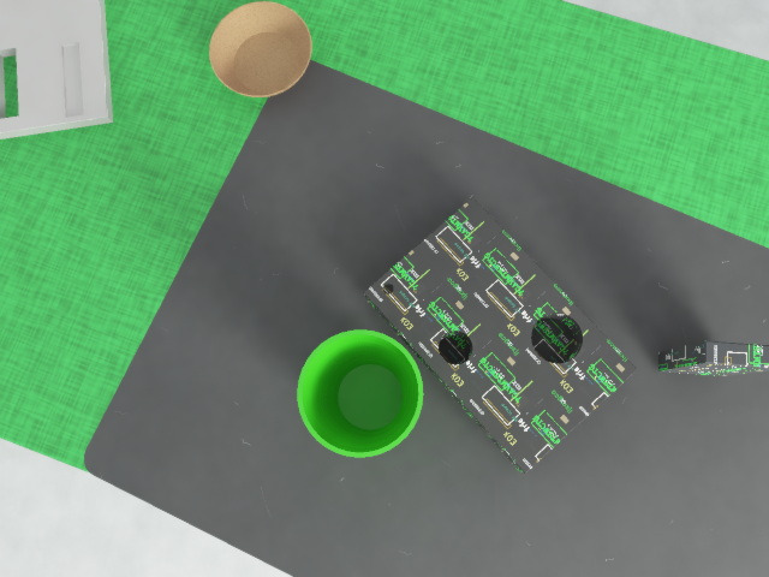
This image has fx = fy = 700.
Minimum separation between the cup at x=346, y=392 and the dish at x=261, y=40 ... 22.3 centimeters
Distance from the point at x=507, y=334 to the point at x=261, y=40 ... 33.0 centimeters
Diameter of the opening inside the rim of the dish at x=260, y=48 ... 8.4 centimeters
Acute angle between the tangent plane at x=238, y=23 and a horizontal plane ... 59 deg
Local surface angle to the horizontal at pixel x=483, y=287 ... 0 deg
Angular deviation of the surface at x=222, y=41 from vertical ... 31 deg
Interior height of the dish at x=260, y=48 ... 2.3 centimeters
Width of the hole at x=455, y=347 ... 2.5 centimeters
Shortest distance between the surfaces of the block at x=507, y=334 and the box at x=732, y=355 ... 2.6 centimeters
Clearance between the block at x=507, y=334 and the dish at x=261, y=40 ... 17.0 centimeters
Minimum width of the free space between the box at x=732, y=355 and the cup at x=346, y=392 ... 18.5 centimeters
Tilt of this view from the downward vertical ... 11 deg
